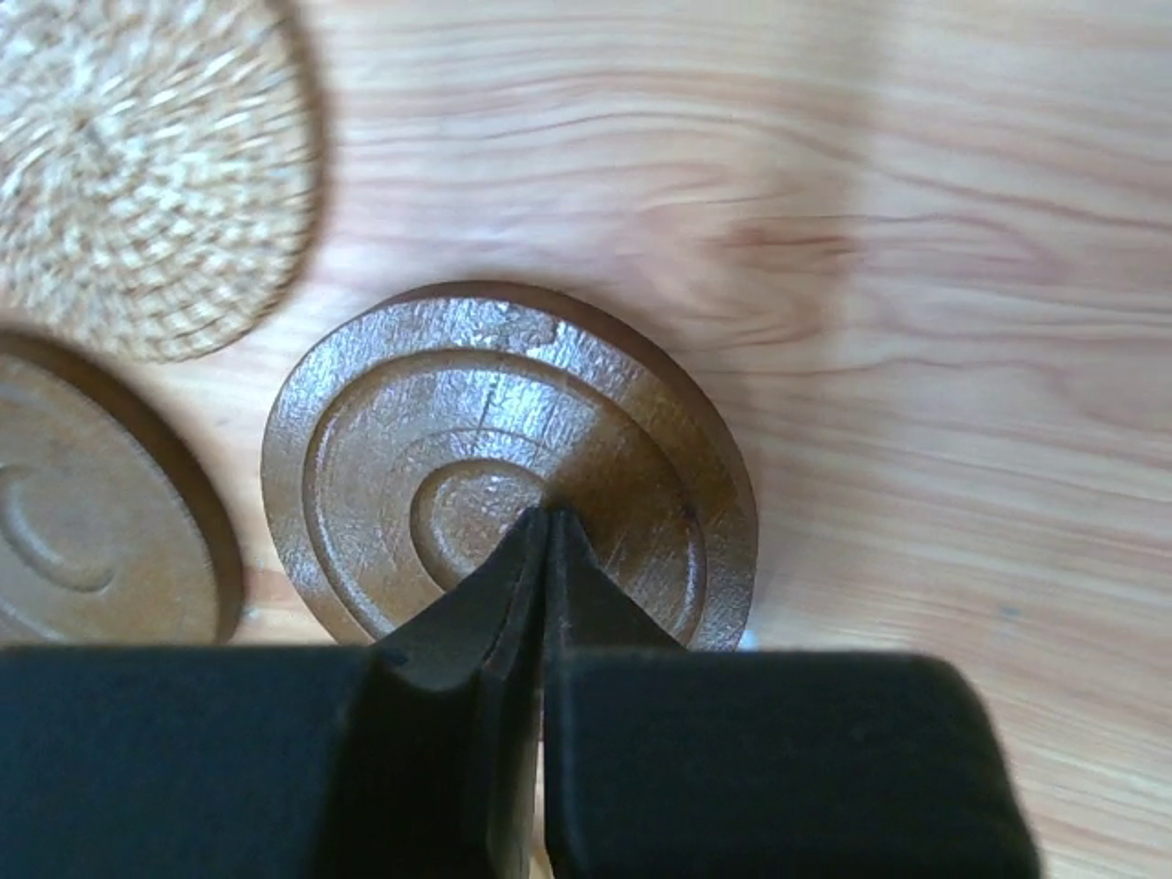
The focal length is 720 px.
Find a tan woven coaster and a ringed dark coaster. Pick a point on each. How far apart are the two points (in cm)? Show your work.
Tan woven coaster: at (160, 156), depth ≈ 14.2 cm
Ringed dark coaster: at (466, 403), depth ≈ 13.8 cm
Difference across the image ≈ 8.0 cm
Depth difference = 14.2 − 13.8 = 0.4 cm
Straight-line distance = √(difference across the image² + depth difference²) = √(8.0² + 0.4²) = 8.0 cm
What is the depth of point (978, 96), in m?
0.103
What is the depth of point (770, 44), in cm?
10.7
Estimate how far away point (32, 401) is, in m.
0.173
